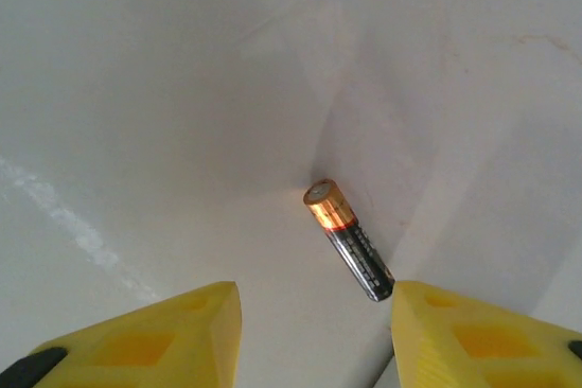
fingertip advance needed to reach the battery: 26 mm
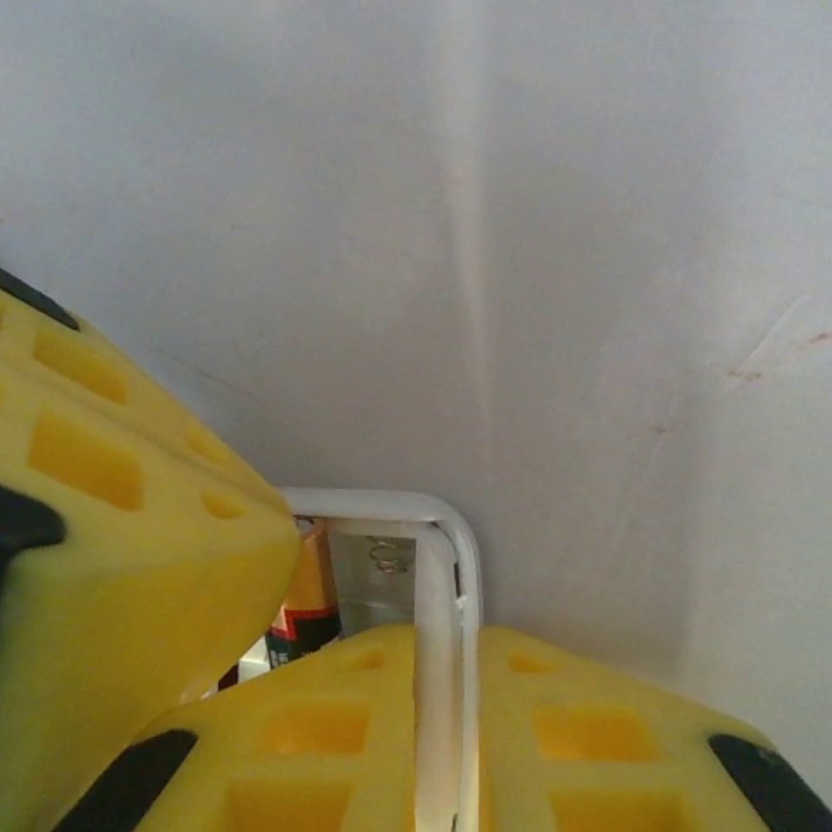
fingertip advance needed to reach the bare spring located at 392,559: 6 mm
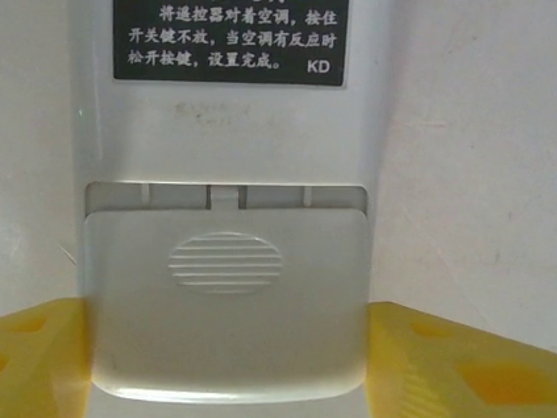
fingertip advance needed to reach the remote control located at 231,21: 11 mm
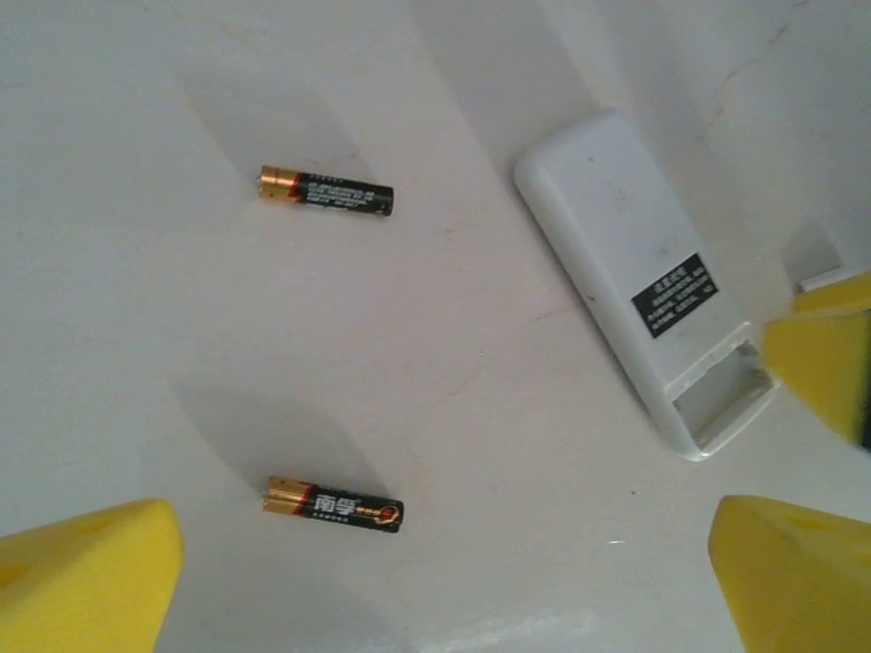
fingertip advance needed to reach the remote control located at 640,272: 112 mm
